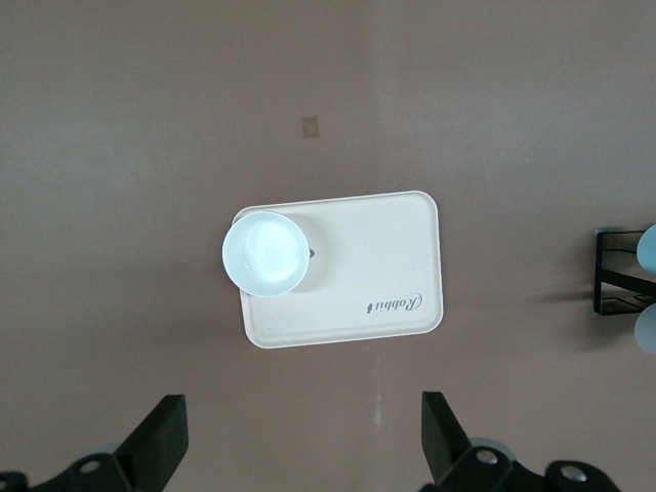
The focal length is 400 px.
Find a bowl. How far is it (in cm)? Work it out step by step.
Position in the image: (267, 254)
Edge pixels: (222, 254), (310, 254)
Apparent size = 310 - 222 = 88 px
Actual size ≈ 12.0 cm
Depth = focal length × actual size / apparent size = 400 × 12.0 / 88 = 54.5 cm
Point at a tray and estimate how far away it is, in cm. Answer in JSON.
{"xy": [388, 257], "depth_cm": 60.6}
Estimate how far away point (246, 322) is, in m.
0.615
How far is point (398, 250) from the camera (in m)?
0.605
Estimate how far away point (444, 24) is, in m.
0.559
